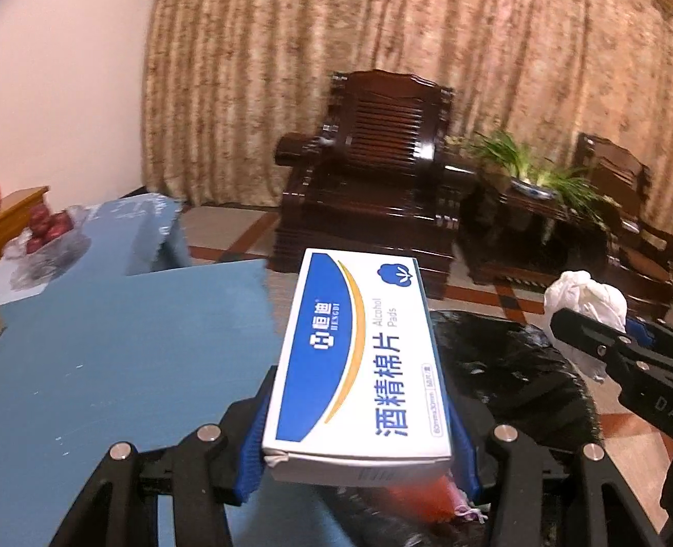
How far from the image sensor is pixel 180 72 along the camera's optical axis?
178.8 centimetres

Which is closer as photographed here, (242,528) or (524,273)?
(242,528)

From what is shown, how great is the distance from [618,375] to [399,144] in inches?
70.11

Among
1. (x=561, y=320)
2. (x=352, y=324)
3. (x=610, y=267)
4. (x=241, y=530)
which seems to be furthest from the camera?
(x=610, y=267)

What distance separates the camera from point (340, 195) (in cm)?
143.5

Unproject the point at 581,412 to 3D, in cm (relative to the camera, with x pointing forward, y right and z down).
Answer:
(26.5, 29.0, 16.1)

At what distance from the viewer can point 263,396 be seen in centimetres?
9.0

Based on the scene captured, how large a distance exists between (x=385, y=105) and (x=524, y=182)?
0.884 m

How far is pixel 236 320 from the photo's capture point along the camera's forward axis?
43.8 centimetres

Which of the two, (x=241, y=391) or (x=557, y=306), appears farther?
(x=241, y=391)

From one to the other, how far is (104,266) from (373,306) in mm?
668

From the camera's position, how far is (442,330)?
41.2 centimetres

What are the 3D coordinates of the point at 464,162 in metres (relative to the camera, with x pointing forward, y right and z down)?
(1.162, 0.511, -0.462)

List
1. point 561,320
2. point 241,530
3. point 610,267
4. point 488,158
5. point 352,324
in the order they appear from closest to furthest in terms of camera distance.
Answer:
point 352,324 → point 561,320 → point 241,530 → point 610,267 → point 488,158

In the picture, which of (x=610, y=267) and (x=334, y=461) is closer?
(x=334, y=461)

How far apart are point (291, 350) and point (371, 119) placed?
71.90 inches

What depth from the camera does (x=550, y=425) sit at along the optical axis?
29.2cm

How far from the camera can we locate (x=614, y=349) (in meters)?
0.099

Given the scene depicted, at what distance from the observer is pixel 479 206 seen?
1726mm

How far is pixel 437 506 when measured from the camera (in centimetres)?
24.8

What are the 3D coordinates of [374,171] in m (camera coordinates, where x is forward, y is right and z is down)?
(1.730, 0.208, -0.584)

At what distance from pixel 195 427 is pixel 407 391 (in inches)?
11.39

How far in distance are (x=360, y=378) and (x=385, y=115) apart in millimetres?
1839
